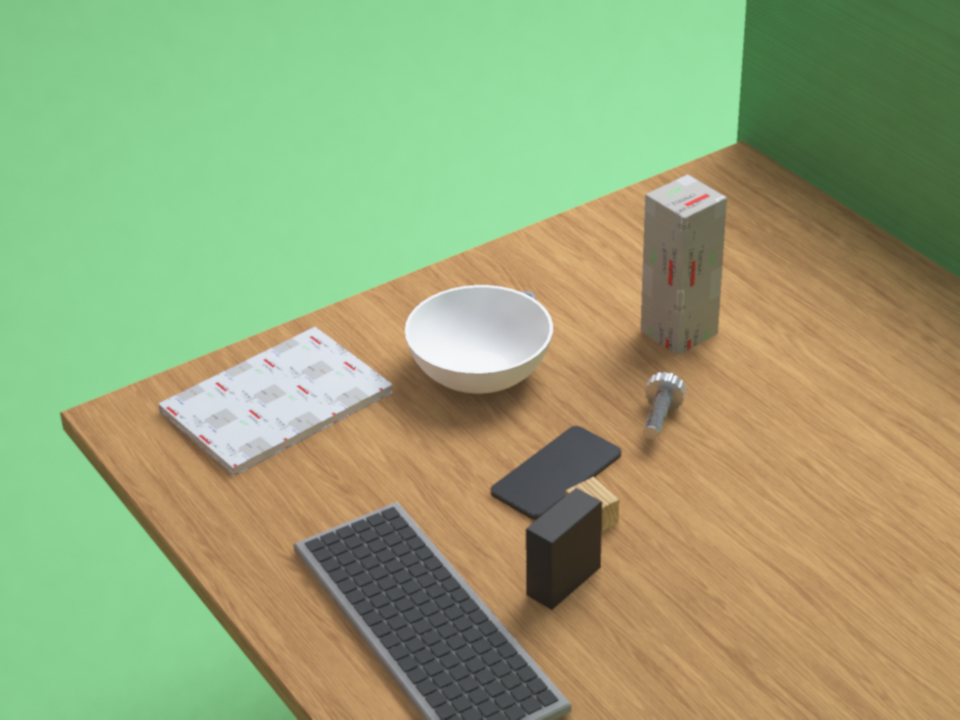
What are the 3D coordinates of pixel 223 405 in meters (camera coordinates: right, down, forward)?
(-0.307, 0.054, 2.275)

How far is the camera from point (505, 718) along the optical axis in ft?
6.122

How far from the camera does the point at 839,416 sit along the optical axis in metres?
2.253

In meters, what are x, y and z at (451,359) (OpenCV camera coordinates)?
(-0.035, -0.001, 2.351)

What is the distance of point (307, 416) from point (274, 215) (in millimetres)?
1575

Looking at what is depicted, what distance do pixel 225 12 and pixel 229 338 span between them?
4.263 ft

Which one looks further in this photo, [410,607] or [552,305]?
[552,305]

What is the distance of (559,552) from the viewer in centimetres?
196.8

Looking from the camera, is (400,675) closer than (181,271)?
Yes

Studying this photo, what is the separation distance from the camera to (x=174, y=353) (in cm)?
342.0

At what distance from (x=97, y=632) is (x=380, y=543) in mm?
947

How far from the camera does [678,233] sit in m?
2.252

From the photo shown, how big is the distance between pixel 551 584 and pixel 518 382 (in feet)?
1.197

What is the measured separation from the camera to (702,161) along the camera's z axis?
271.7 cm

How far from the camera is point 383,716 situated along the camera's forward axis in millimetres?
1894

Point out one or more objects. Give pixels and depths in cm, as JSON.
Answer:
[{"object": "bowl", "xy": [479, 337], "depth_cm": 237.5}, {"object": "phone", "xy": [555, 471], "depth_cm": 217.3}]

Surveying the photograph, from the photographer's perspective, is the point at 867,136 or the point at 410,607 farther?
the point at 867,136

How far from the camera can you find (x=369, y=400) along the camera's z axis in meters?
2.289
